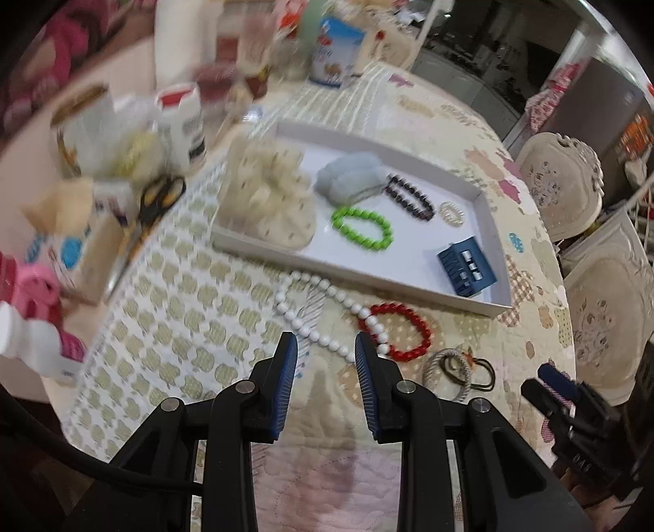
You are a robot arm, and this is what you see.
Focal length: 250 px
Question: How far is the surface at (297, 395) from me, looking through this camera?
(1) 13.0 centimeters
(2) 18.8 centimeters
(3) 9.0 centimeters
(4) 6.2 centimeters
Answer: 2

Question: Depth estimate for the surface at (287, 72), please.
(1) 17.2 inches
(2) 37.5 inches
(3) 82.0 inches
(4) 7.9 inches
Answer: 1

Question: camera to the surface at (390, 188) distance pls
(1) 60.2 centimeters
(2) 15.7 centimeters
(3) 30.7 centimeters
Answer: 3

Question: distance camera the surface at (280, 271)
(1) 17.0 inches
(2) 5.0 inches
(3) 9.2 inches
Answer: 3

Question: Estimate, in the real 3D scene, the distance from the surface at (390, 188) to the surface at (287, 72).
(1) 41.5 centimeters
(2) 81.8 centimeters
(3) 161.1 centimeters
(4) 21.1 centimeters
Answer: 1

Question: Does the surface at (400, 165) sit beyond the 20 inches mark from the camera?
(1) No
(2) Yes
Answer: 1

